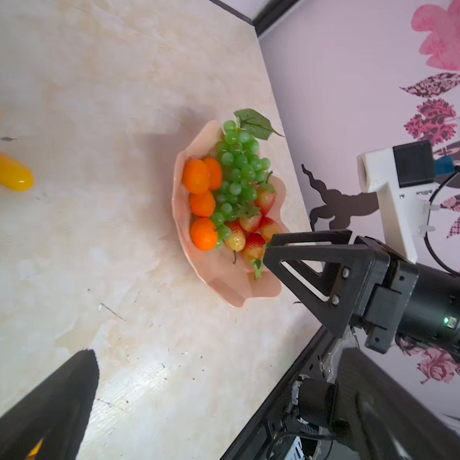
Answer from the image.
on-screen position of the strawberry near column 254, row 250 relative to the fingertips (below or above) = above
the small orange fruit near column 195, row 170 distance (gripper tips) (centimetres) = 26
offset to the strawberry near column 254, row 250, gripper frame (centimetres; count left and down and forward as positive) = [-6, 13, 27]
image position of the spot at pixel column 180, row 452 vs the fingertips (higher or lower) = lower
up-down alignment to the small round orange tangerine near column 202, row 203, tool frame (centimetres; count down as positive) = 5
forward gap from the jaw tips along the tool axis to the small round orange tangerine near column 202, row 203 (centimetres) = 26
